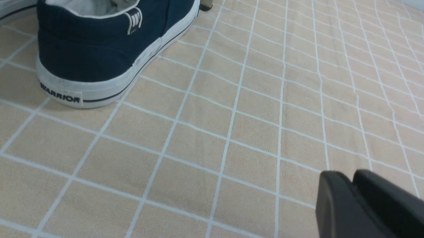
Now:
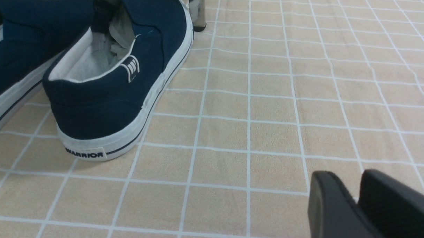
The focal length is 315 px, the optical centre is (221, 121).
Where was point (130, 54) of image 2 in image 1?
[136, 6]
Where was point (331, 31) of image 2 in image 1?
[327, 50]
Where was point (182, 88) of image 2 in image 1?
[175, 59]
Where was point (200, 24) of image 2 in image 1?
[206, 3]
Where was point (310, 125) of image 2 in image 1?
[290, 131]
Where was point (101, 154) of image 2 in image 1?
[77, 99]
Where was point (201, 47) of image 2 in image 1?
[202, 26]
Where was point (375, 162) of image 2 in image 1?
hidden
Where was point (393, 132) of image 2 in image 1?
[364, 158]
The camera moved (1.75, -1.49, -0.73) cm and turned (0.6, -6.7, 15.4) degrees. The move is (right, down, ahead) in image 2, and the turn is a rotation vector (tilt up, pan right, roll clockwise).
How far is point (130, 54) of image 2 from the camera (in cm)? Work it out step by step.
Same point in image 1: (136, 6)
Lens distortion: small
Corrected for the turn = (136, 6) rotated by (-0.6, 6.7, -15.4) degrees = (148, 34)
Disparity in y = 34 - 54 = -20 px
Pixels from centre = 34 - 121 = -87 px
Depth = (focal length * move down - pixels from centre * move ahead) / disparity = (315 * (-1.49) - (-87) * (-0.73)) / (-20) = (-469.35 - 63.51) / (-20) = -532.86 / (-20) = 26.6 cm
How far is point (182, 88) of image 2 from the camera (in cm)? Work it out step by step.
Same point in image 1: (175, 59)
Lens distortion: small
Corrected for the turn = (175, 59) rotated by (-0.6, 6.7, -15.4) degrees = (198, 73)
Disparity in x = 198 - 182 = 16 px
Pixels from centre = 198 - 221 = -23 px
Depth = (focal length * move right - pixels from centre * move ahead) / disparity = (315 * 1.75 - (-23) * (-0.73)) / 16 = (551.25 - 16.79) / 16 = 534.46 / 16 = 33.4 cm
